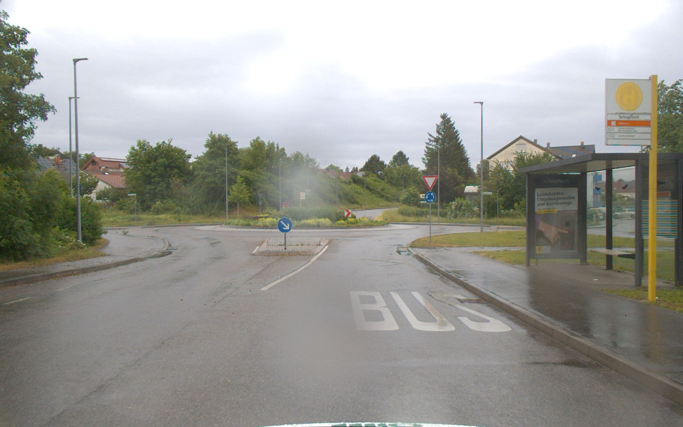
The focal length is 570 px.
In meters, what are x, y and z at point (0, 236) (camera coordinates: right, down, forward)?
(-10.05, 0.73, 16.68)

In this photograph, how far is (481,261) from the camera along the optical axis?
1757 cm

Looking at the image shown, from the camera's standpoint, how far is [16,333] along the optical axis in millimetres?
7751

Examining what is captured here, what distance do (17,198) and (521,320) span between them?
49.8 feet

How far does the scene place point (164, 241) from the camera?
104 ft

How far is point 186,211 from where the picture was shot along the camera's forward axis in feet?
254

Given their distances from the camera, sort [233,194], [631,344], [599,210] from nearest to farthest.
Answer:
[631,344] < [599,210] < [233,194]

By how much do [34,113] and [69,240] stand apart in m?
5.55

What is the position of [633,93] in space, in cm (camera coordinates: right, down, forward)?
(454, -177, 912)

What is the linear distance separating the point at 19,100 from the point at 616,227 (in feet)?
79.7

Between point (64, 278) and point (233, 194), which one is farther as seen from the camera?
point (233, 194)

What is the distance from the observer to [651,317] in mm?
7738

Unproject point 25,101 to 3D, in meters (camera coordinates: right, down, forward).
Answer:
(-14.31, -4.59, 25.51)

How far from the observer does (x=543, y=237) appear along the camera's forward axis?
15.3 metres

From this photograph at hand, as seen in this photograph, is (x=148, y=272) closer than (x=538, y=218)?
No

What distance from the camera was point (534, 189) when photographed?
50.4ft

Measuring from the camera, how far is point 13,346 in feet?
22.7

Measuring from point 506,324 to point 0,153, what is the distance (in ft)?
47.0

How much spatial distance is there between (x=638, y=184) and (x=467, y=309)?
4262 mm

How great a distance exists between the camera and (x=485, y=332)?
779cm

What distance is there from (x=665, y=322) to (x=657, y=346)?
132 centimetres

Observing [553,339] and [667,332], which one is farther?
[553,339]

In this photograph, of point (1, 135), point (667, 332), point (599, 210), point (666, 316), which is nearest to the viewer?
point (667, 332)
